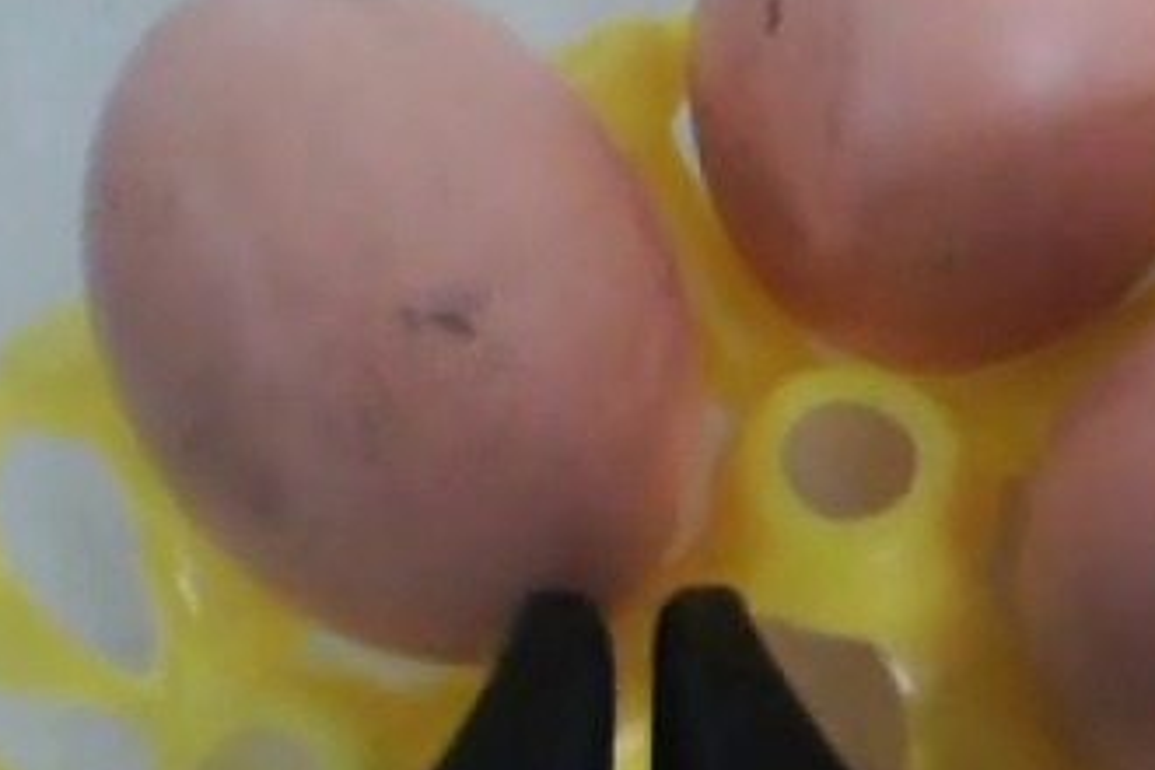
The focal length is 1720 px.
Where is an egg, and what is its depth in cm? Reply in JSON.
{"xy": [383, 309], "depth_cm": 11.3}
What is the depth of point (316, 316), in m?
0.114
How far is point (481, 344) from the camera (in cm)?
11.4
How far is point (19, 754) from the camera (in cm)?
16.6
